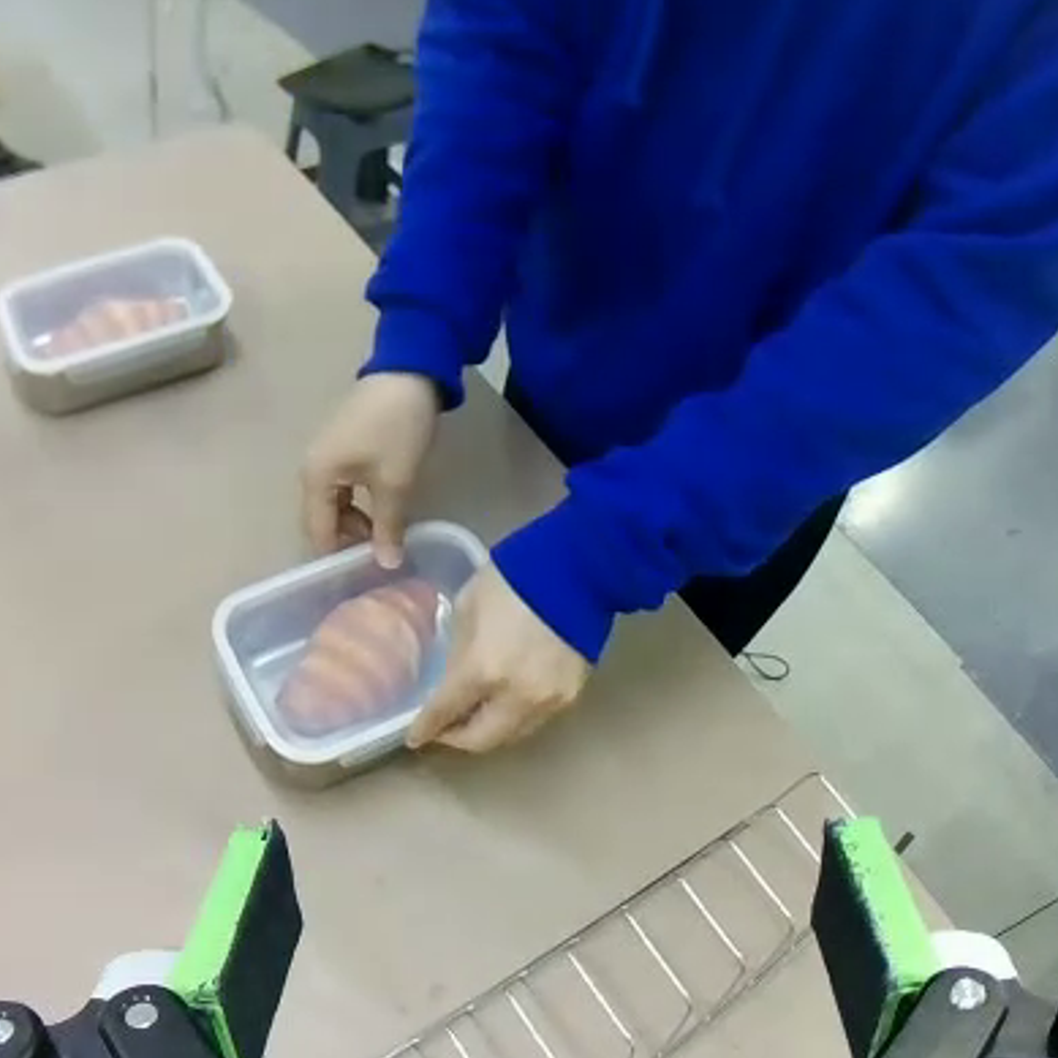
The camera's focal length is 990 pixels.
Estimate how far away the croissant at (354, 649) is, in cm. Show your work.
Physical size ≈ 6.8 cm
Endpoints: (324, 619), (399, 694)
Apparent size = √((399 - 324)² + (694 - 619)²) = 106 px
Distance from the camera = focal length · physical size / apparent size = 990 · 6.8 / 106 = 63.5 cm
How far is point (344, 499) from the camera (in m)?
0.684
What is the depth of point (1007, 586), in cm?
200.1
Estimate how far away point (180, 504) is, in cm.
72.5
